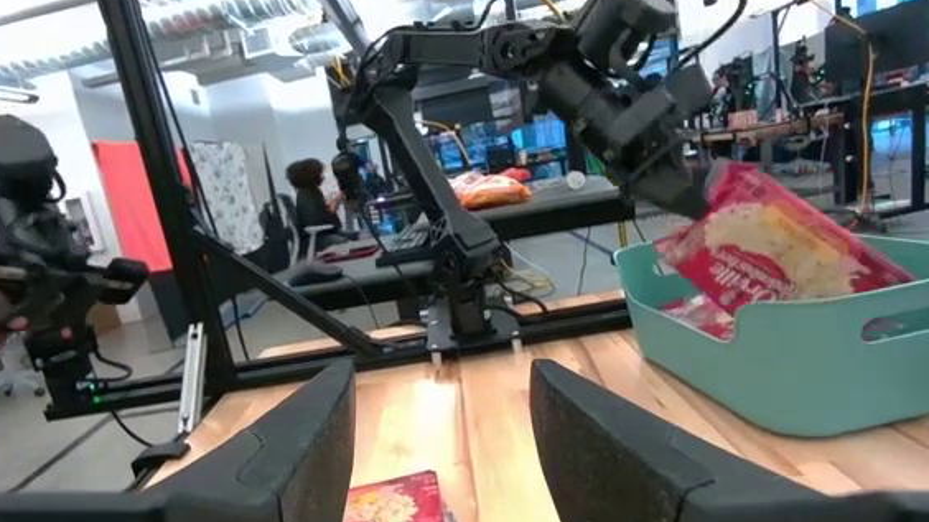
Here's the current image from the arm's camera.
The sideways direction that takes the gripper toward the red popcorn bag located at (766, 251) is right.
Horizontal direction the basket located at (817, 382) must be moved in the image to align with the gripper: left.
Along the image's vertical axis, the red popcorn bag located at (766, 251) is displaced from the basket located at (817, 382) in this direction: up.
